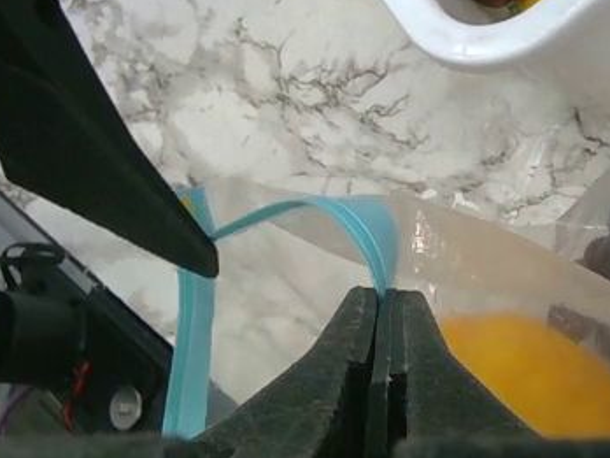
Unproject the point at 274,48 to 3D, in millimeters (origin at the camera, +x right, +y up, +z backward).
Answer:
(-19, 126, -534)

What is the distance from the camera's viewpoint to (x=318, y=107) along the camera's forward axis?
49.6 cm

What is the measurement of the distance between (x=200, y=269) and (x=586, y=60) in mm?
172

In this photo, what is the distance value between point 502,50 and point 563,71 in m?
0.060

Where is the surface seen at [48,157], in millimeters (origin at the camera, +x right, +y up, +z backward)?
(-68, 20, -219)

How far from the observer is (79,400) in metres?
0.571

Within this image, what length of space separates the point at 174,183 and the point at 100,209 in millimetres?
348

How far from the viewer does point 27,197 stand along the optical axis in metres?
0.682

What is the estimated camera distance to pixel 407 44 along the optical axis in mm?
461

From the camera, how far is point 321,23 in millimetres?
510

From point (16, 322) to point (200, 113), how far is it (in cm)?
18.8

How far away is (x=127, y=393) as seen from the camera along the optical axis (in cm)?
54.4

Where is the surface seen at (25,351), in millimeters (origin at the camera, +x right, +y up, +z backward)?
(-185, -82, -546)

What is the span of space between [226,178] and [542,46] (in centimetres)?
32.1

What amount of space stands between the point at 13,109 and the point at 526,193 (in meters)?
0.263

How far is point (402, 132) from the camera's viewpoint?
449 millimetres

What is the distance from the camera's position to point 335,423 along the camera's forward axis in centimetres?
8.4

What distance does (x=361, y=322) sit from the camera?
122 millimetres
